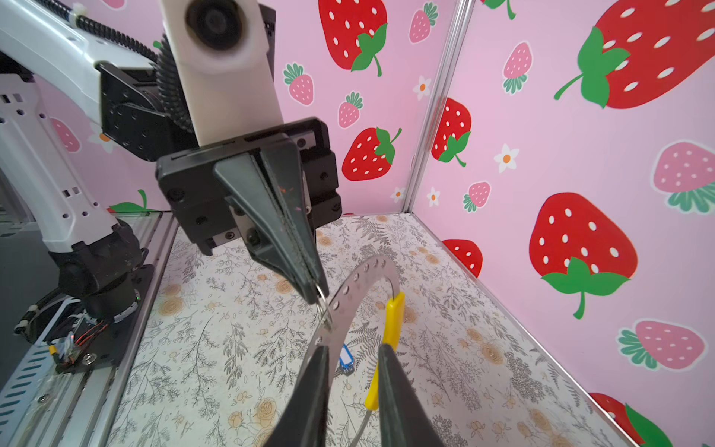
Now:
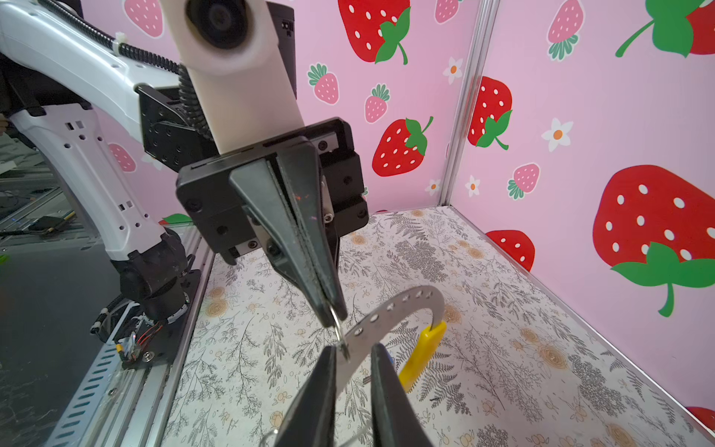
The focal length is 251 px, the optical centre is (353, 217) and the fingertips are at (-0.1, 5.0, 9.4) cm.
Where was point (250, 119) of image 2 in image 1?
[233, 114]
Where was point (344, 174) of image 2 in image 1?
[320, 170]
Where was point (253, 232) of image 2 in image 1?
[233, 222]
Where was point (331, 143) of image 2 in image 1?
[309, 141]
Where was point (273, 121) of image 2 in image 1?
[254, 117]
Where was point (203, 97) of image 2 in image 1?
[190, 92]
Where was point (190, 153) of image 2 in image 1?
[157, 138]
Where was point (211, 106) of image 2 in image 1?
[197, 101]
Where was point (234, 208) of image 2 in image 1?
[216, 199]
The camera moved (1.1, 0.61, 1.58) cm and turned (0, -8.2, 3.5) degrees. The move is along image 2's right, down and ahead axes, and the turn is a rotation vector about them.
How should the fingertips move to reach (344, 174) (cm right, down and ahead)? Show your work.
Same point in image 1: (320, 170)
Lens distortion: small
Corrected for the turn = (320, 170) rotated by (0, 8.2, -3.5) degrees = (353, 171)
Shift in x = 353 - 344 = 9 px, too small to triangulate
Depth: about 16.1 cm
Right of the camera: about -0.6 cm
Down from the camera: about -2.6 cm
From the fingertips = (right, down, depth) - fingertips = (-0.6, -2.6, 16.1) - (-0.1, 5.0, 9.4) = (-0.5, -7.6, 6.7) cm
Between the fingers? no
